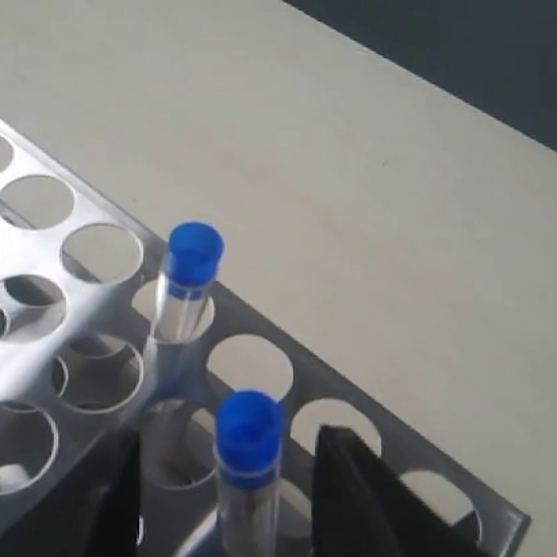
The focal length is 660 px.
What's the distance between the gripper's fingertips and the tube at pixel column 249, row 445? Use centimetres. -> 0.8
